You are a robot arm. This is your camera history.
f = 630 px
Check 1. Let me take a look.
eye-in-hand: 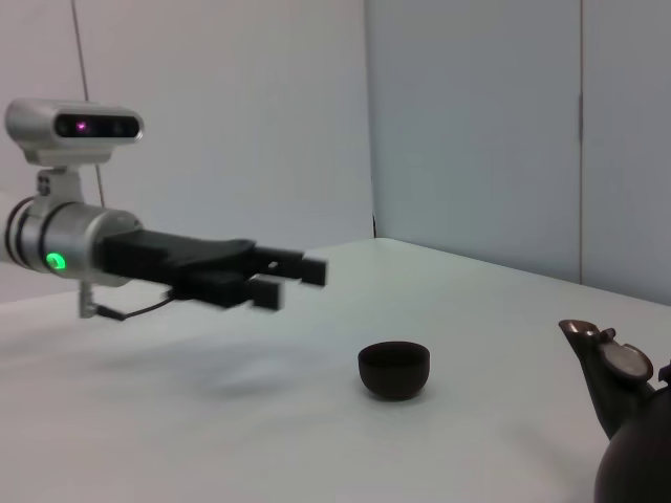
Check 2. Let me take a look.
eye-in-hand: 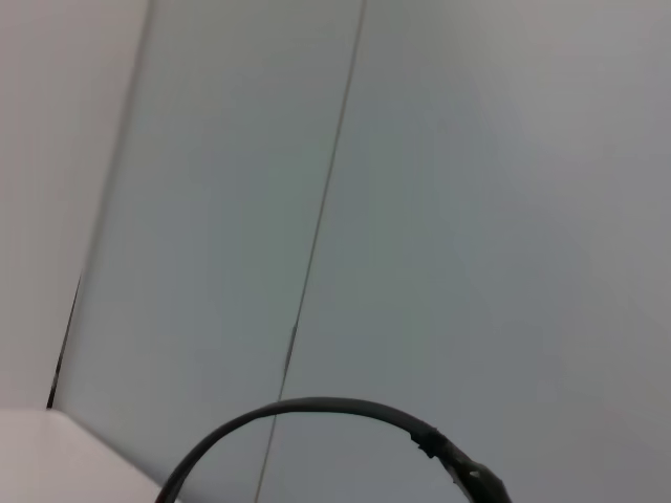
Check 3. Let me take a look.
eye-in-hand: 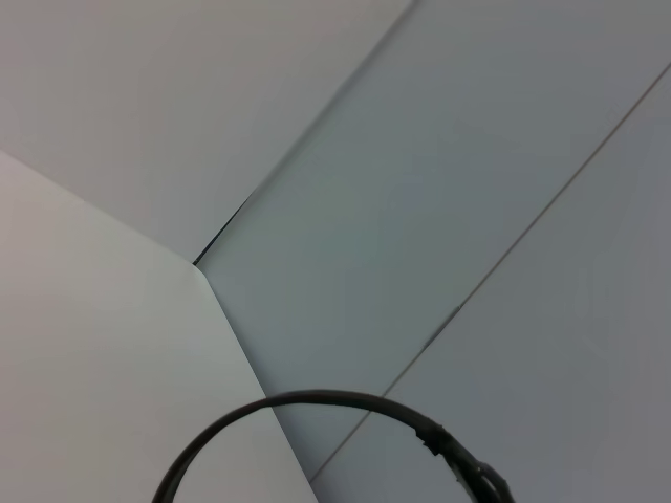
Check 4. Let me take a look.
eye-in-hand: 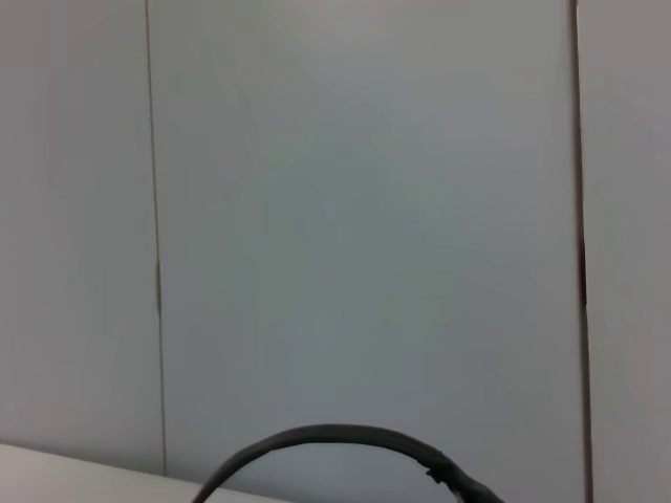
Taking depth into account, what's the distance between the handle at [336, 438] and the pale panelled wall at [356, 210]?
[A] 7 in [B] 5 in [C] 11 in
[A] 7 in
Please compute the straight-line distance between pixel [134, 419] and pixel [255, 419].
6 in
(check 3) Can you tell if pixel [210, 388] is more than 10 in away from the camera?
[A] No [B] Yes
[B] Yes
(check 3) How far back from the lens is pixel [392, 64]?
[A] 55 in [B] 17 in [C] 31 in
[C] 31 in
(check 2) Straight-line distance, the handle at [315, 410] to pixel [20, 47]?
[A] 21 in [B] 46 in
[A] 21 in
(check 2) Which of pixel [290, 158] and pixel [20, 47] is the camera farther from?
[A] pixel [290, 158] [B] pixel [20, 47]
[B] pixel [20, 47]
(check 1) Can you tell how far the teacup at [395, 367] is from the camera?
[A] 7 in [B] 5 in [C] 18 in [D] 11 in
[C] 18 in
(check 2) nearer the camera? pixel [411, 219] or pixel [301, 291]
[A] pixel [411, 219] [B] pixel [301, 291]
[A] pixel [411, 219]
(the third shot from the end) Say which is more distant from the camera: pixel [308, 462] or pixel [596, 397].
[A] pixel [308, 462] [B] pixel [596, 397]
[A] pixel [308, 462]
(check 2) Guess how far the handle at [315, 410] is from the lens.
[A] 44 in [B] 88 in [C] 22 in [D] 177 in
[C] 22 in
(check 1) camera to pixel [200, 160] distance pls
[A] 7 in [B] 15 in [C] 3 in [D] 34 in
[D] 34 in
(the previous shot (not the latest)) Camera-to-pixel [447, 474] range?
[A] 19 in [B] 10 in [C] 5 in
[A] 19 in
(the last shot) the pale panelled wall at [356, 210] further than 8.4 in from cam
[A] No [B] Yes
[B] Yes
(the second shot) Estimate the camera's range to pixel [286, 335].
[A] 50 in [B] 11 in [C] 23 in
[C] 23 in
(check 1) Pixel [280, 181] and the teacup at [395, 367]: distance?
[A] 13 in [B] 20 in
[B] 20 in
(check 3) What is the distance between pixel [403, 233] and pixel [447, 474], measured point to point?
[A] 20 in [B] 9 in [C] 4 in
[B] 9 in
